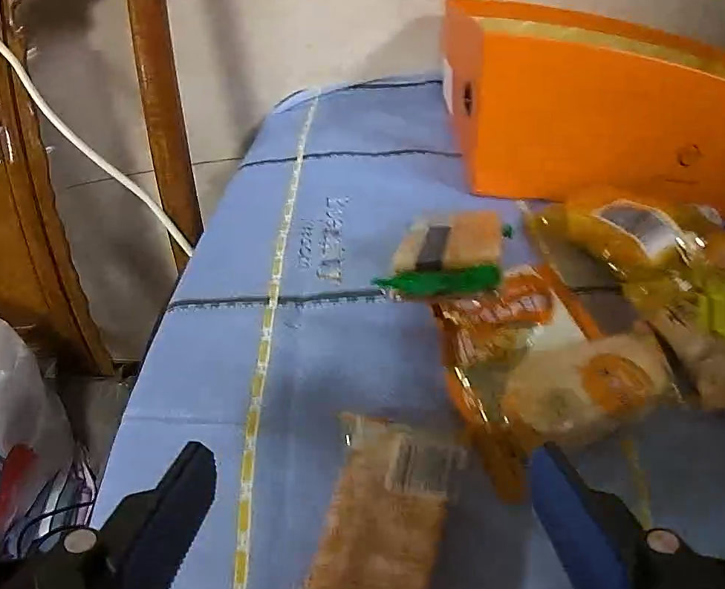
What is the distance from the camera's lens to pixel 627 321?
21.2cm

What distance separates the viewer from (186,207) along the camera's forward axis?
0.380 meters

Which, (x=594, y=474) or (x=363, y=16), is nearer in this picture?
(x=594, y=474)

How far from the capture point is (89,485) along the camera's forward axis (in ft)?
1.410

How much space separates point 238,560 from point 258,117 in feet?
1.606

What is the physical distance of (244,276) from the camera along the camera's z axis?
25.8cm

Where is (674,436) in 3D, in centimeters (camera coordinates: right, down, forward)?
(13.8, 6.0, 16.2)

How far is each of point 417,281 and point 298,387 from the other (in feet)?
0.229

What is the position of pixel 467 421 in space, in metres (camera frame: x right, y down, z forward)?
(0.041, 0.049, 0.171)

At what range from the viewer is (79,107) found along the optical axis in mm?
489

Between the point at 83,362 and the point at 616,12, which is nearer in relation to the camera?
the point at 616,12

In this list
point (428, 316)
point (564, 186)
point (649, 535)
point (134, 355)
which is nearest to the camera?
point (649, 535)

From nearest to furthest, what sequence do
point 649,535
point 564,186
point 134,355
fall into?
point 649,535, point 564,186, point 134,355

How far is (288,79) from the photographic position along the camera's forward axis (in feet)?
1.570

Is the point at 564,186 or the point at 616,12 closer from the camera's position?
the point at 564,186

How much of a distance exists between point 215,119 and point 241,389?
42.6cm

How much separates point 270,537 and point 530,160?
26.1 cm

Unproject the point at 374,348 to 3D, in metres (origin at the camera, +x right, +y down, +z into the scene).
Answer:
(0.006, 0.025, 0.213)

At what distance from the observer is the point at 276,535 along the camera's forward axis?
0.149m

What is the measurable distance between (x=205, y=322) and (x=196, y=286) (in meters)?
0.034

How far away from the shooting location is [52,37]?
41.6 centimetres

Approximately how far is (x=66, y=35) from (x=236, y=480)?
0.574 meters

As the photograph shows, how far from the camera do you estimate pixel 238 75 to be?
1.558ft
